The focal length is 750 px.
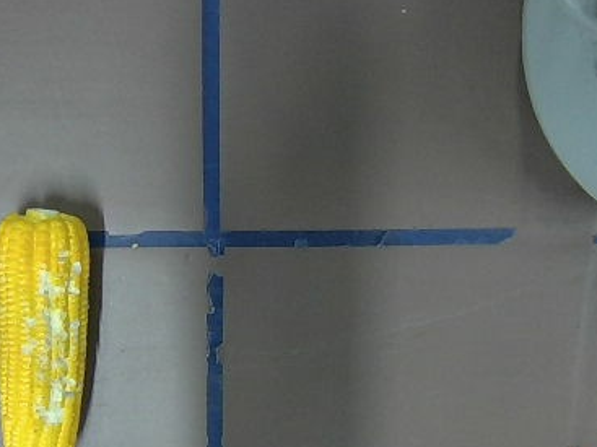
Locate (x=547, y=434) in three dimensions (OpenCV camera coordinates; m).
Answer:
(0.163, 0.139, 0.502)

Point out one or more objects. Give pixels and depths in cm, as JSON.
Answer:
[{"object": "corn", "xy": [44, 358], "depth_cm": 40.2}]

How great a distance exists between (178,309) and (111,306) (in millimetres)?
41

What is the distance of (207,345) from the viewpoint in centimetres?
46.1

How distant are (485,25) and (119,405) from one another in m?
0.316

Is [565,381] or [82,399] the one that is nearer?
[82,399]

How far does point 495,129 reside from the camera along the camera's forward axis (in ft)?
1.524

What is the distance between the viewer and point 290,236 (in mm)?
457

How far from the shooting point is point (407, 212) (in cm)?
46.5

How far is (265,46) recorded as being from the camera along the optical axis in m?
0.437

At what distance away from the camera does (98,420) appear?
459mm

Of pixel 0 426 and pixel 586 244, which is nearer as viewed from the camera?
pixel 0 426

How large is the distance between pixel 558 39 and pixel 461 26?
0.081 m

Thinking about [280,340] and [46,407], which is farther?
[280,340]

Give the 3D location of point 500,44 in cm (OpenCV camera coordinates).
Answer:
(11.6, -10.3, 45.7)

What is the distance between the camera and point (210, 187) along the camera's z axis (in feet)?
1.462

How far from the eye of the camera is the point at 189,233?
1.471ft

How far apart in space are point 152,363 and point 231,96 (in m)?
0.169
